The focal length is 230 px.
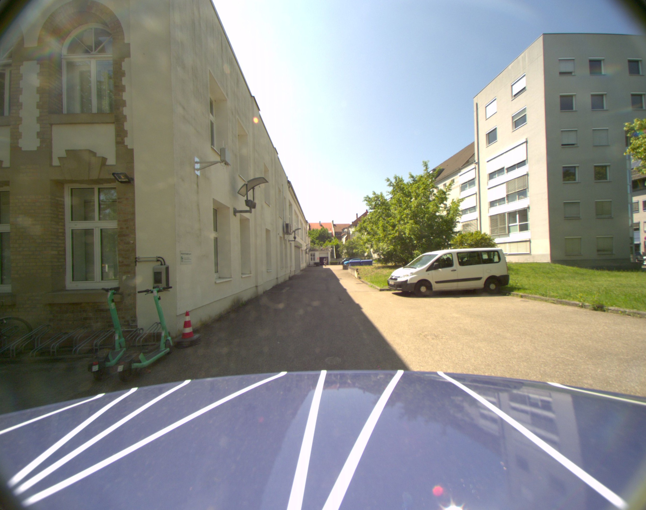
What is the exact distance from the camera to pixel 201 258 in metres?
5.48

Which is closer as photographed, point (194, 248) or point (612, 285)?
point (194, 248)

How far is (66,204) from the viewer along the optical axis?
4.77 metres

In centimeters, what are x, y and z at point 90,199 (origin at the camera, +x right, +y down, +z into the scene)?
(-535, -132, 520)

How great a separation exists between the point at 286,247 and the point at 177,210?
560 inches

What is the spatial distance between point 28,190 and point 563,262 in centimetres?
3001

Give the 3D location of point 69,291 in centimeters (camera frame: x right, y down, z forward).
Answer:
(-536, 72, 478)

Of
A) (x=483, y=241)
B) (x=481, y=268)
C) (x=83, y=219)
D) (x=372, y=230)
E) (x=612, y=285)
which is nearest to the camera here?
(x=83, y=219)

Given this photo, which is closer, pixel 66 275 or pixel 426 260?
pixel 66 275

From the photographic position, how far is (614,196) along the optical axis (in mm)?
19245

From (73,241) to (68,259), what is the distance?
20.3 inches

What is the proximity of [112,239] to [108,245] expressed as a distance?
1.09 metres

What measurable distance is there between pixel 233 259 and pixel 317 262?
1703 inches

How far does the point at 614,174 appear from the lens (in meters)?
19.2

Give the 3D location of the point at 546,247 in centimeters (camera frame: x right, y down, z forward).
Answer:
(1914, -83, 1954)

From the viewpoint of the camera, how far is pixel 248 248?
9133 millimetres

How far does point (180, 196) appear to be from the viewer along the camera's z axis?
15.6 feet

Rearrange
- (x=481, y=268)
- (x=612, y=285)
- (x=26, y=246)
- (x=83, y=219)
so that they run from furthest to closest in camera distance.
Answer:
(x=612, y=285), (x=481, y=268), (x=83, y=219), (x=26, y=246)

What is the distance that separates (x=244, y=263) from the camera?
913 cm

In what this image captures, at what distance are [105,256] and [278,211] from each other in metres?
10.2

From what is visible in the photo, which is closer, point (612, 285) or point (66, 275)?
point (66, 275)

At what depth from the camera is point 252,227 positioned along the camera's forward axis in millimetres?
9603

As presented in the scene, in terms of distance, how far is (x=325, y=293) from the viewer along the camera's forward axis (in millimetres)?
10868
